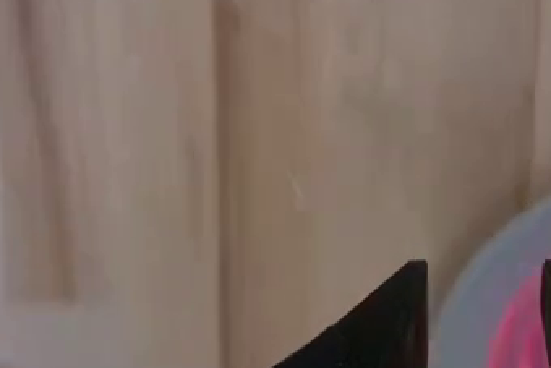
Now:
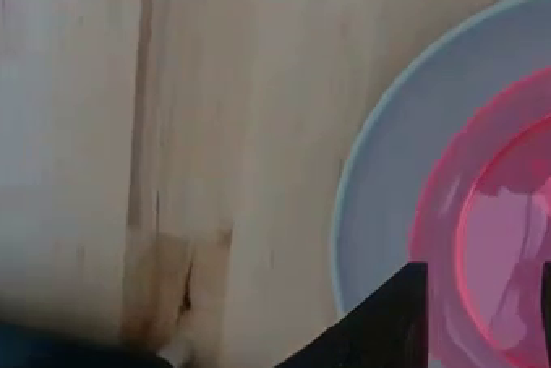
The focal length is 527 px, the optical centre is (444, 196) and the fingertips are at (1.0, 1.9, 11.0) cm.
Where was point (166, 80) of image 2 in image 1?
[247, 297]
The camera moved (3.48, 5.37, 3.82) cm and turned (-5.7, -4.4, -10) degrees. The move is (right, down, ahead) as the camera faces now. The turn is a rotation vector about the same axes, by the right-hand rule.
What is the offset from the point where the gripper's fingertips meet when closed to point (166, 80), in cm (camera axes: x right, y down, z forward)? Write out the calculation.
In image 1: (247, 297)
Lens distortion: small
Corrected for the turn = (247, 297) rotated by (5.7, 4.4, 10) degrees = (284, 211)
Parallax in y = 211 - 80 = 131 px
Pixels from centre = 211 - 196 = 15 px
Depth = (focal length * move down - pixels from centre * move ahead) / parallax = (527 * 5.37 - 15 * 3.82) / 131 = (2829.99 - 57.3) / 131 = 2772.69 / 131 = 21.2 cm
Right of the camera ~ -11.4 cm
Down from the camera ~ -4.7 cm
Offset = (right, down, depth) - fingertips = (-11.4, -4.7, 21.2) - (1.0, 1.9, 11.0) = (-12.4, -6.6, 10.2) cm
Would the fingertips close on that exact spot? no
